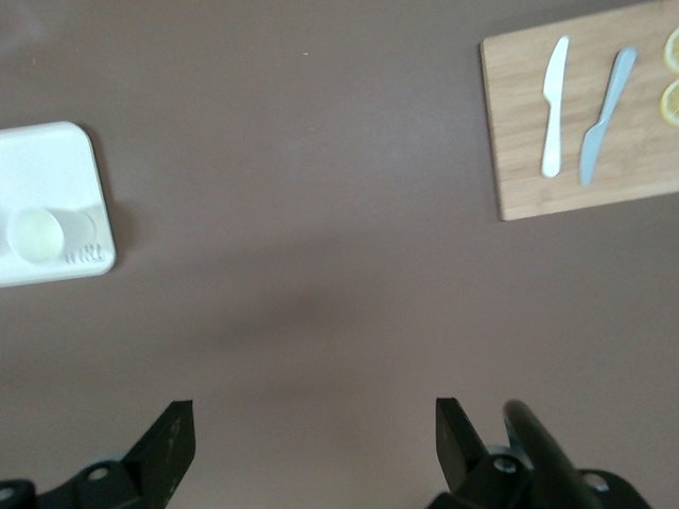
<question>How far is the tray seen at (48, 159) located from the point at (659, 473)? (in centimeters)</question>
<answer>103.4</answer>
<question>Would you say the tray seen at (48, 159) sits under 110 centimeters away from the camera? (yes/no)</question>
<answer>Yes</answer>
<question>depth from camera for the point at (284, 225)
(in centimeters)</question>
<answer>59.5</answer>
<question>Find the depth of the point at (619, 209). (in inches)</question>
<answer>22.2</answer>
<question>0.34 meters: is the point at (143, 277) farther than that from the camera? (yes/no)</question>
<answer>Yes</answer>
